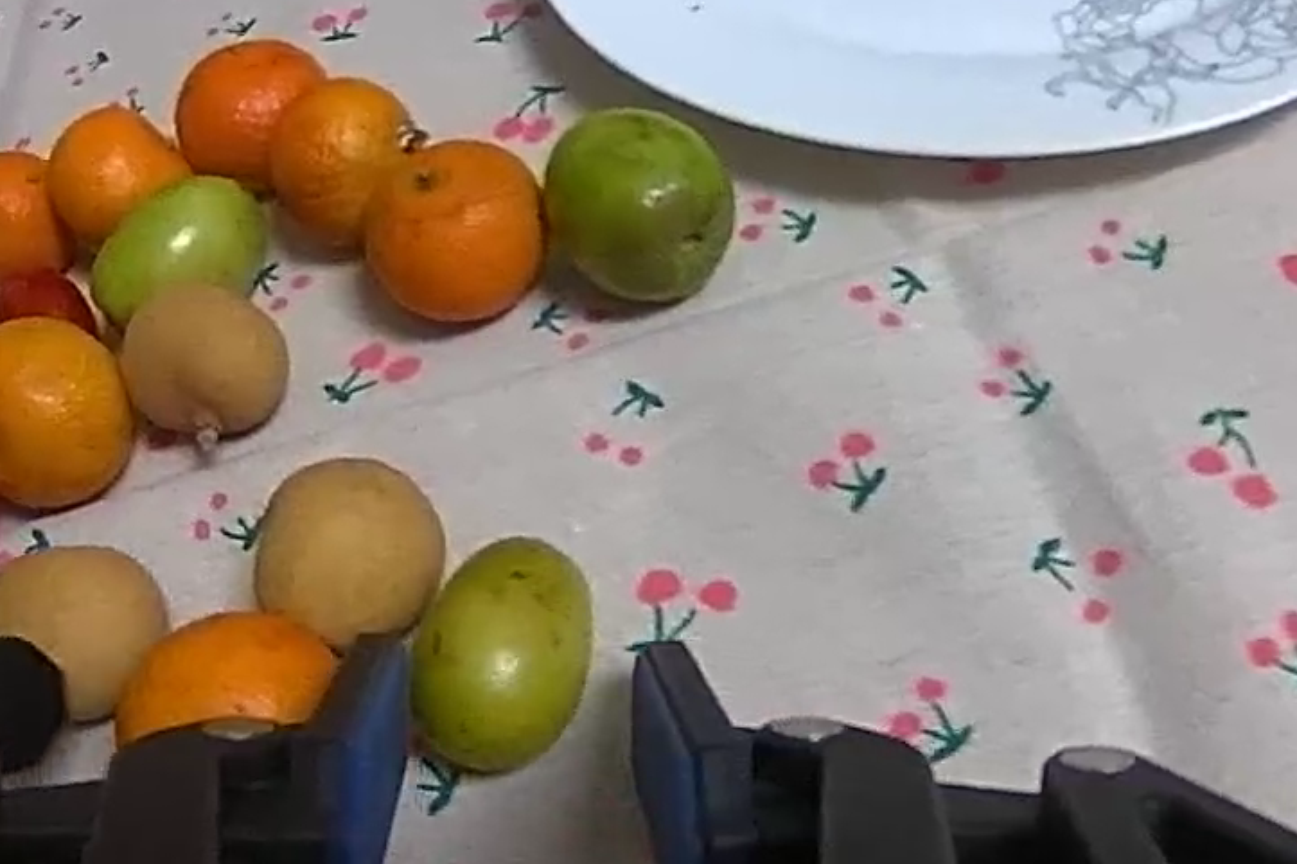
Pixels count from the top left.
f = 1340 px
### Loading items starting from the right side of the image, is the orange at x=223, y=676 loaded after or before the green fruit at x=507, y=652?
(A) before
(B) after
B

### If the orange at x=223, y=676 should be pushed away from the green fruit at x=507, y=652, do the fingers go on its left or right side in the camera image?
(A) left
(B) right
B

